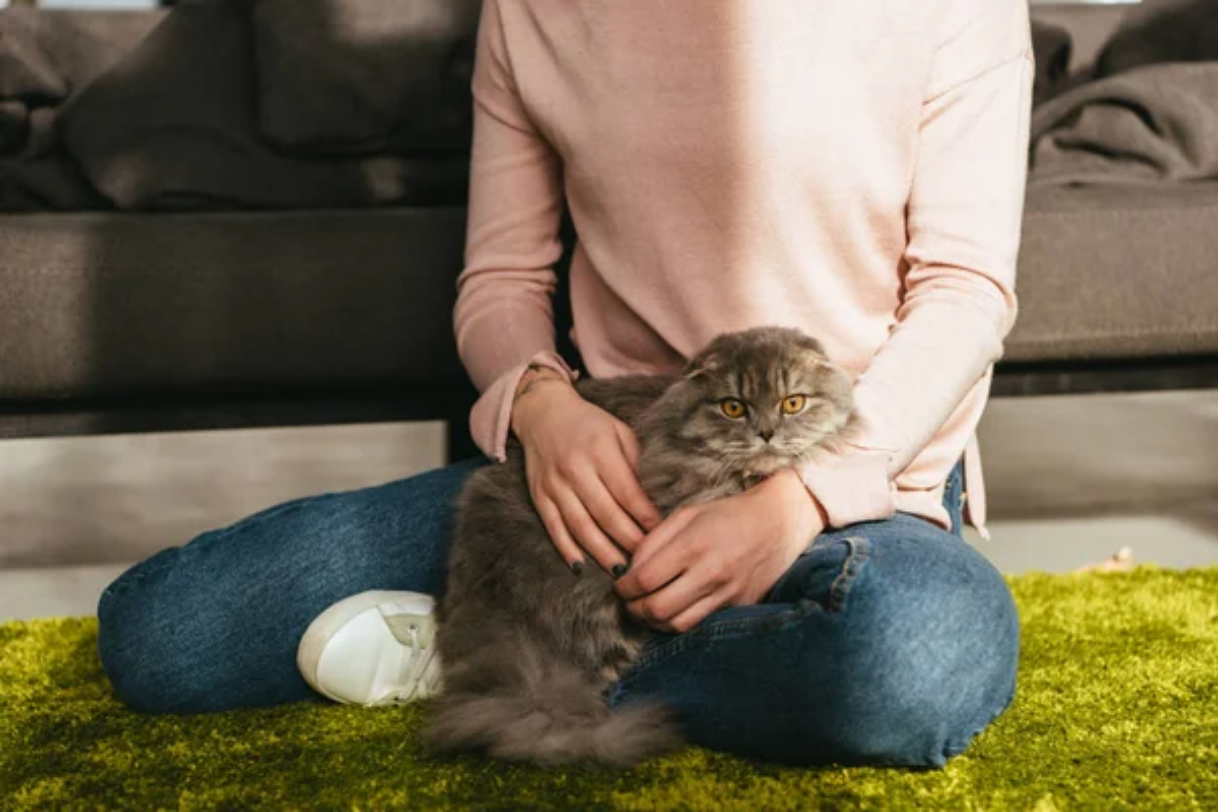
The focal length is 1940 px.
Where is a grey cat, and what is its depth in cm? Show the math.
Location: (577, 624)
Endpoints: (447, 750), (792, 331)
Size in the image = √((792 − 447)² + (750 − 331)²) = 543 px
Real size ≈ 44.2 cm
Distance from the camera = focal length × real size ÷ size in the image = 1940 × 44.2 ÷ 543 = 157.9 cm
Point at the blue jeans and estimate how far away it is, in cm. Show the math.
Location: (731, 681)
Endpoints: (106, 591), (1016, 656)
Size in the image = √((1016 − 106)² + (656 − 591)²) = 912 px
Real size ≈ 71.9 cm
Distance from the camera = focal length × real size ÷ size in the image = 1940 × 71.9 ÷ 912 = 152.9 cm
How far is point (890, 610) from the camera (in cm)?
146.3
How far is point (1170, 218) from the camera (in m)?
2.31
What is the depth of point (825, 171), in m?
1.67
